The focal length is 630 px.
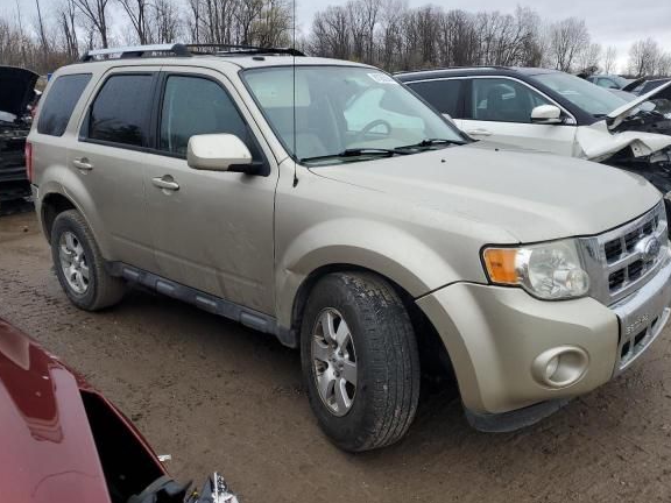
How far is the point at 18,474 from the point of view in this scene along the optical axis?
1253mm

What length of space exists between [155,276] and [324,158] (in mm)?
1570

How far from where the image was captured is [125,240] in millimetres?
4278

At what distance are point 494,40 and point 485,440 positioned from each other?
6684 centimetres

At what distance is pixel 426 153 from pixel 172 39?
32633mm

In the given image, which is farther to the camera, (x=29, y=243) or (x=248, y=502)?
(x=29, y=243)

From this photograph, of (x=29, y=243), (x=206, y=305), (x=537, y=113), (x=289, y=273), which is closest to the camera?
(x=289, y=273)

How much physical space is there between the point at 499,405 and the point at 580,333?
434 millimetres

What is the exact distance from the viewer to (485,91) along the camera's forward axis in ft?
21.6

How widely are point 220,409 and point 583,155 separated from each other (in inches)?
153

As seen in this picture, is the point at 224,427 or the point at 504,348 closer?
the point at 504,348

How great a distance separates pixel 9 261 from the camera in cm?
673

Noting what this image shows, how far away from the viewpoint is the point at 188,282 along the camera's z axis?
12.7 ft

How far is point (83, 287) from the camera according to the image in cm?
493

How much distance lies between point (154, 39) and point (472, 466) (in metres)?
36.2

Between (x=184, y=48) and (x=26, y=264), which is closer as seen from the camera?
(x=184, y=48)

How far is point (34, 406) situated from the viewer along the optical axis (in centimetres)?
146

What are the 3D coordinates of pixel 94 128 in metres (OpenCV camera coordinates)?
(-1.72, -0.88, 4.52)

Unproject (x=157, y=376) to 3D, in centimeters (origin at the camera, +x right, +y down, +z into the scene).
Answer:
(-110, 77, 391)

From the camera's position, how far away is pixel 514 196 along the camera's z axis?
2657mm

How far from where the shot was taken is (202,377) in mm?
3873

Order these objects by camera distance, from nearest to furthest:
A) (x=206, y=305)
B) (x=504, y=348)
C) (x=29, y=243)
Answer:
1. (x=504, y=348)
2. (x=206, y=305)
3. (x=29, y=243)

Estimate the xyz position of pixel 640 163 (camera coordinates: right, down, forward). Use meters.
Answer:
(2.66, -0.77, 5.46)
